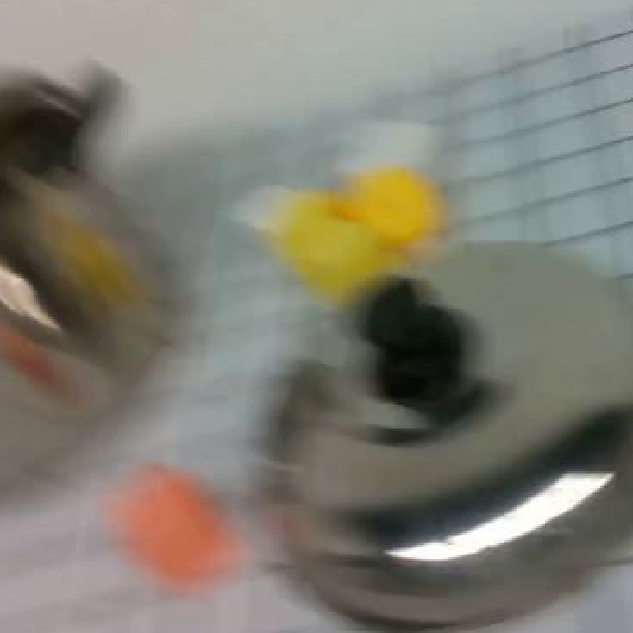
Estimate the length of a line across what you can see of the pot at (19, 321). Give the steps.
True size ~ 22.9 cm
Opposite edges: (46, 80), (46, 480)
Apparent size = 480 - 80 = 400 px
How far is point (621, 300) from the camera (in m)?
0.495
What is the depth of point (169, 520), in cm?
47.2
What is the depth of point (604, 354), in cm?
46.0
